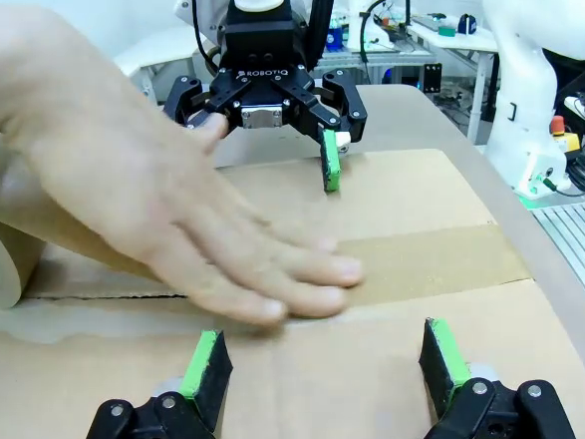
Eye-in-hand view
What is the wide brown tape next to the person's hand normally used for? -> It is normally used for sealing cardboard boxes and packages.
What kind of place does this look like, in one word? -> Laboratory
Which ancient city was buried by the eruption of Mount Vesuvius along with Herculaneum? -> Pompeii was buried along with Herculaneum in 79 AD.
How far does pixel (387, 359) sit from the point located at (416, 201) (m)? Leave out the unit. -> 0.125
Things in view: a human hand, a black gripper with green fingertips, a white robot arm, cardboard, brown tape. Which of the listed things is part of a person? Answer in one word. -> Hand
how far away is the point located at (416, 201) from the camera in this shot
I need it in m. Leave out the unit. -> 0.233
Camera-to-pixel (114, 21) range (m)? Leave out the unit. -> 2.102
